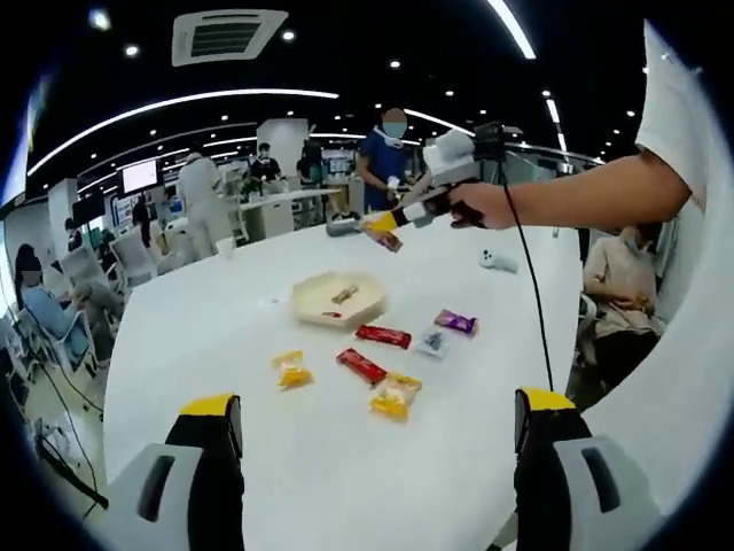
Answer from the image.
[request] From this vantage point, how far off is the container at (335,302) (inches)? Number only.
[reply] 20.8
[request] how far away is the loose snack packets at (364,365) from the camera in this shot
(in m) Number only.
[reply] 0.350
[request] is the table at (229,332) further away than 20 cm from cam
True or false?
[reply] true
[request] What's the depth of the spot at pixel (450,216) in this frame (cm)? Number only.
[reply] 139.9
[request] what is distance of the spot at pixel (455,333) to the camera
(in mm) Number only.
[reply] 428
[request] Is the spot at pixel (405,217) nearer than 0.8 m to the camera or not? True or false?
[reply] true
